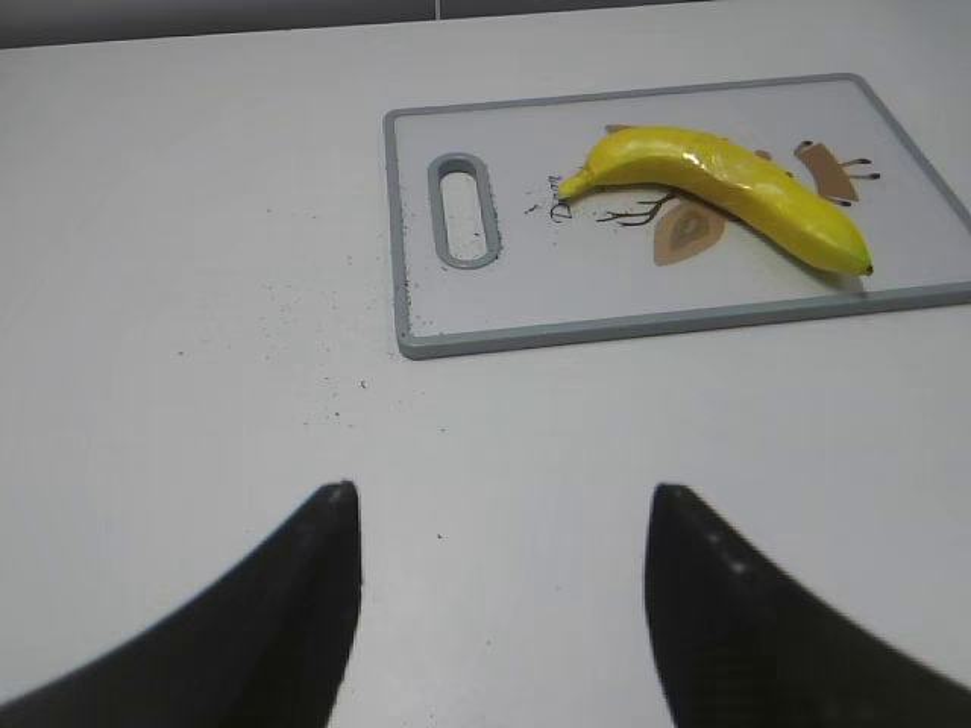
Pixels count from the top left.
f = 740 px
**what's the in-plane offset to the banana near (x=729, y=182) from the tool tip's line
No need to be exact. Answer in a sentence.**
To point right at the banana near (x=729, y=182), I need to shift 6in right and 0in up.

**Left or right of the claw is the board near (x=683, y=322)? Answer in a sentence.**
To center on the board near (x=683, y=322), the arm must translate right.

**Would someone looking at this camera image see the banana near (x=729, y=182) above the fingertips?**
Yes.

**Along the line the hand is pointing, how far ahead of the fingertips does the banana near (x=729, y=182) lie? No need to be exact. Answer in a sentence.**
The forward distance from the fingertips along the gripper's axis to the banana near (x=729, y=182) is 14in.

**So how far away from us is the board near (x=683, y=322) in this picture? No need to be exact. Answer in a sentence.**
Measured from the camera, the board near (x=683, y=322) is 17in away.

